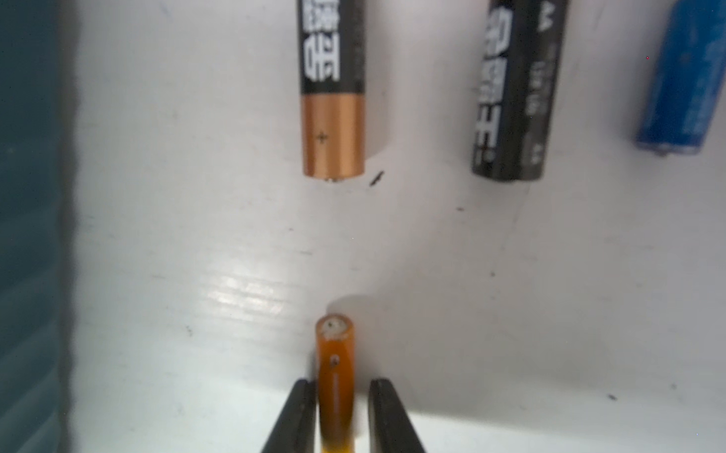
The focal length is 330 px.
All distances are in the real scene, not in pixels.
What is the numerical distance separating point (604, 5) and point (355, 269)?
7.5 cm

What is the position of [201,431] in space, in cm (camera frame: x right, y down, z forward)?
(-5.3, 6.2, 10.7)

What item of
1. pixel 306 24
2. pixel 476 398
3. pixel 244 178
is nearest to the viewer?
pixel 306 24

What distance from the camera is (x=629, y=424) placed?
0.102m

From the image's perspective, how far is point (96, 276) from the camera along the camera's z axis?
8.8 centimetres

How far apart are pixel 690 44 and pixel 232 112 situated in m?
0.092

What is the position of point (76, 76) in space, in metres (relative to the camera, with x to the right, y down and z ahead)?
(-0.068, -0.033, 0.072)

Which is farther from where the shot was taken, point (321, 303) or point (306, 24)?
point (321, 303)

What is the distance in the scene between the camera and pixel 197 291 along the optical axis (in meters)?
0.091

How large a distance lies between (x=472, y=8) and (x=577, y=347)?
0.083 metres

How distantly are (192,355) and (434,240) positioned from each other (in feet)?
0.253

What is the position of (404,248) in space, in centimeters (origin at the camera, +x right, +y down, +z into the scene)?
(1.0, 0.5, 8.7)

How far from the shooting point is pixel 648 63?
73mm

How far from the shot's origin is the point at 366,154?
7.9 centimetres

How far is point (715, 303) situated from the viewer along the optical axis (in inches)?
3.55

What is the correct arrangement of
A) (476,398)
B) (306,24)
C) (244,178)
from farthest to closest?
(476,398)
(244,178)
(306,24)

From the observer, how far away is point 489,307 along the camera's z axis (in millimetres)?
92

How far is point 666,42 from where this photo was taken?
6.9cm

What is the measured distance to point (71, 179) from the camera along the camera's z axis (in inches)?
3.12

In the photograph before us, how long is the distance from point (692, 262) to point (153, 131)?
132mm

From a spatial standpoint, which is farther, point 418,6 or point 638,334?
point 638,334

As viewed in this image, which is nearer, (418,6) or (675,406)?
(418,6)

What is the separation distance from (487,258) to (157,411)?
0.109m
